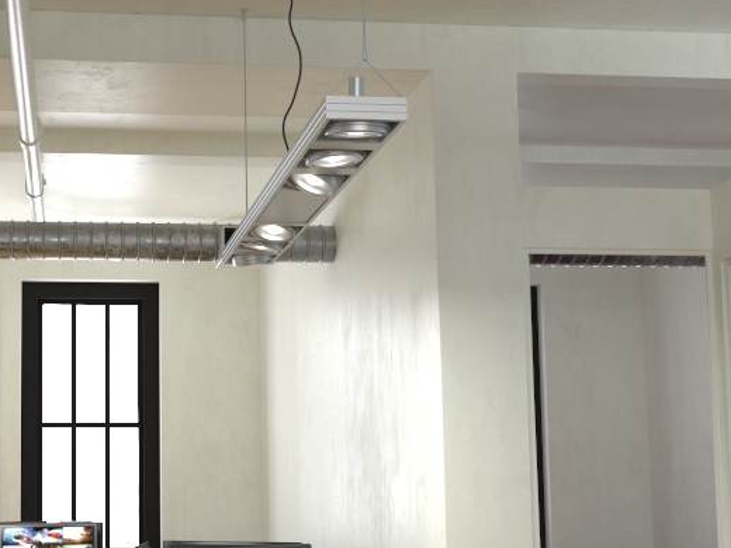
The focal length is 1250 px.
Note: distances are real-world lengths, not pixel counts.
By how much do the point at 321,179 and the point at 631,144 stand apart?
6.22 metres

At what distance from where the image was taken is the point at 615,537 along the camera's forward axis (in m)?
15.1

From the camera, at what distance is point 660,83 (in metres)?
8.46

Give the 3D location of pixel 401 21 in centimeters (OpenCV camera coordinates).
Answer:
(20, -156, 796)

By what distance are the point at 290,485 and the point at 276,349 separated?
1.62 meters

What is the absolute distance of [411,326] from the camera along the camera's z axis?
8.30 m

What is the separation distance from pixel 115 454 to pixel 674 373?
1052 cm

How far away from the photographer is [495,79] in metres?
8.06

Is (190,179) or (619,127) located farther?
(190,179)

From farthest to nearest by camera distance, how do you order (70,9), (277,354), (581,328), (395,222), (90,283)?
(581,328) > (90,283) > (277,354) > (395,222) > (70,9)

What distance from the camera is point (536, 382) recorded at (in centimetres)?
1535

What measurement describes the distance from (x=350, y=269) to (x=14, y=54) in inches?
149

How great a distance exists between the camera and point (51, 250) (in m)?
10.0

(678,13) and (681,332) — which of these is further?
(681,332)

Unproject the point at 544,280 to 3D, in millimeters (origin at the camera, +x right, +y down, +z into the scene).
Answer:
(2112, 93, 15386)

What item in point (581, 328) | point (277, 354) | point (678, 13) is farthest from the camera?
point (581, 328)

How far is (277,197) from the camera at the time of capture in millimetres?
5733

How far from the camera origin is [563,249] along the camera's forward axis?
7987 mm

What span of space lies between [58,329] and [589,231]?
14937 millimetres

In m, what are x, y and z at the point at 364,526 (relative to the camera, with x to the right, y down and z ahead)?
(-0.01, 1.91, 9.42)

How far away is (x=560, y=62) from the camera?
8.18m

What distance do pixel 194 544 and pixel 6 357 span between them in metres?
7.99
